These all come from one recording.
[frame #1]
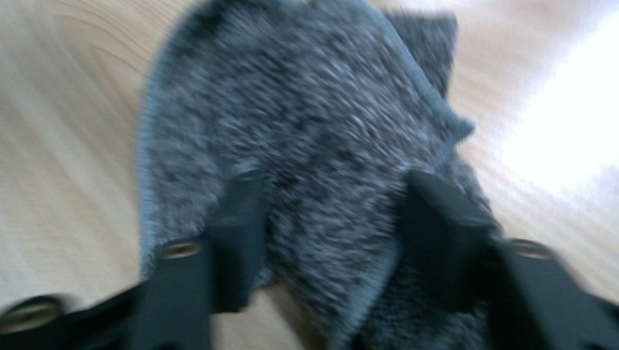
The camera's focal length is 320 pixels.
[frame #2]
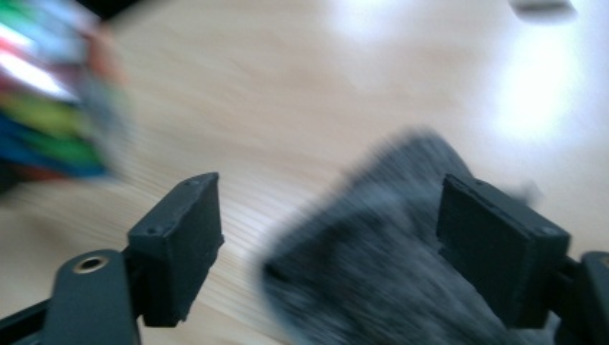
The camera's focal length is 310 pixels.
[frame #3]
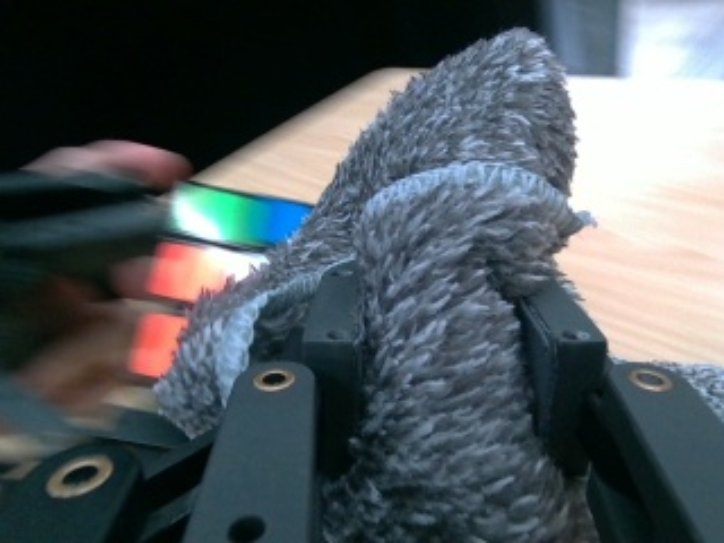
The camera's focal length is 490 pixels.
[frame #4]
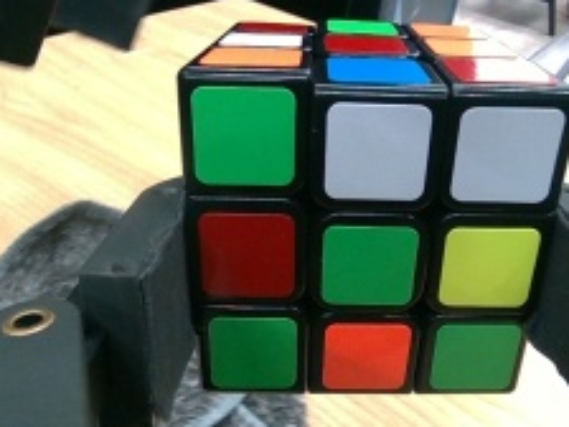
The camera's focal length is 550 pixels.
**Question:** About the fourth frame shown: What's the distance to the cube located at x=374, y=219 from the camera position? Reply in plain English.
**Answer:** The cube located at x=374, y=219 sits 3.2 in from the camera.

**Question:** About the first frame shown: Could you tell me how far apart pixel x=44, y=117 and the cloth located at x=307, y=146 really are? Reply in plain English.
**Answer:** The cloth located at x=307, y=146 lies at a distance from pixel x=44, y=117 of about 5.2 in.

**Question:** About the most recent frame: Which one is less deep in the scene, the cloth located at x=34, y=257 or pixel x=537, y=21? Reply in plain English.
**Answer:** Measured from the camera, the closer of the cloth located at x=34, y=257 and pixel x=537, y=21 is the cloth located at x=34, y=257.

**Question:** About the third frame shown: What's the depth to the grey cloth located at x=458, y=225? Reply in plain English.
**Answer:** The grey cloth located at x=458, y=225 lies at roughly 3.2 in from the camera.

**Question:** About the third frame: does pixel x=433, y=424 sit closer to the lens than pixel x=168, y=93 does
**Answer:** Yes.

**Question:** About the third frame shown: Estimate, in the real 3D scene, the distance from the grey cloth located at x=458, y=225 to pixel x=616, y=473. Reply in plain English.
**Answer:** The grey cloth located at x=458, y=225 and pixel x=616, y=473 sit about 1.7 in from each other.

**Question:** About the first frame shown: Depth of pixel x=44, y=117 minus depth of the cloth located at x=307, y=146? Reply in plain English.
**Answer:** Relative to the camera, pixel x=44, y=117 is deeper than the cloth located at x=307, y=146 by 1.9 in.

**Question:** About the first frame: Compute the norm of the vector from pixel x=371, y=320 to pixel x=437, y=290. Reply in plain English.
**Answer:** In the real scene, pixel x=371, y=320 and pixel x=437, y=290 are separated by 0.9 in, point to point.

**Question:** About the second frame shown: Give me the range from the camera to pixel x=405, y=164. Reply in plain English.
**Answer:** Looking through the camera, pixel x=405, y=164 is about 9.3 in away.

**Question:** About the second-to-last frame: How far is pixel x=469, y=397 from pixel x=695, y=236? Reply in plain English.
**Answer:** Straight-line distance, pixel x=469, y=397 to pixel x=695, y=236: 10.8 in.

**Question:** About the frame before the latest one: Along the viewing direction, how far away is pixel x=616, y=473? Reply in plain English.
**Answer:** Looking through the camera, pixel x=616, y=473 is about 2.5 in away.

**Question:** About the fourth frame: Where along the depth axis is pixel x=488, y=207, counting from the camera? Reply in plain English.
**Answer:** Pixel x=488, y=207 appears at a camera distance of 3.2 in.

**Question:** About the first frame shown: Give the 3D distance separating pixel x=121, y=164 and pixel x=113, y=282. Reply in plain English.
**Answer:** A straight line from pixel x=121, y=164 to pixel x=113, y=282 would be 2.0 in long.

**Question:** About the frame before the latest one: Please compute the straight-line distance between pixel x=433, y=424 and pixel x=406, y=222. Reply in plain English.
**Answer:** Pixel x=433, y=424 and pixel x=406, y=222 sit about 1.3 in from each other.

